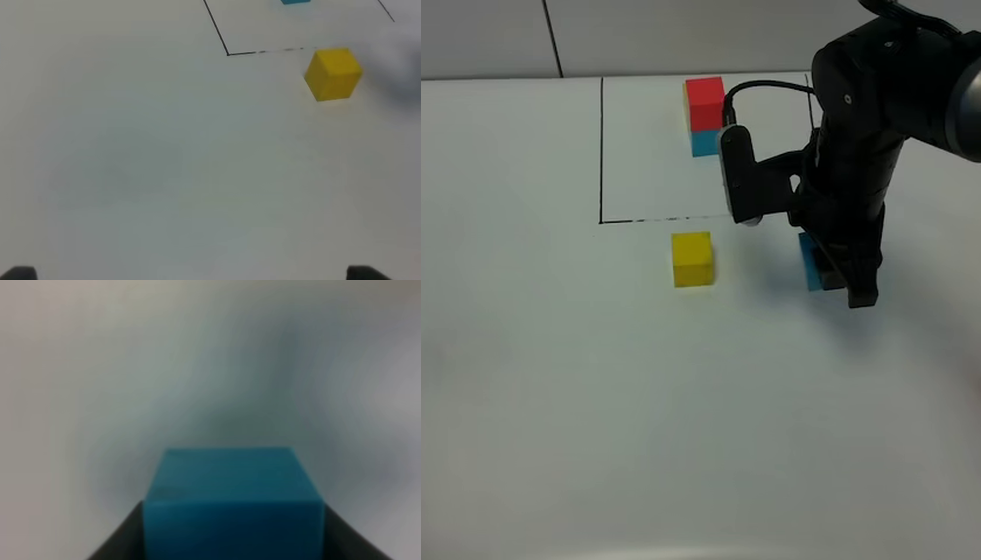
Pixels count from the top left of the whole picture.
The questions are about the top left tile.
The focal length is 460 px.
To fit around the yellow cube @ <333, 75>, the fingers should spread 60 mm.
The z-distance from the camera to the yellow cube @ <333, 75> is 480 mm.
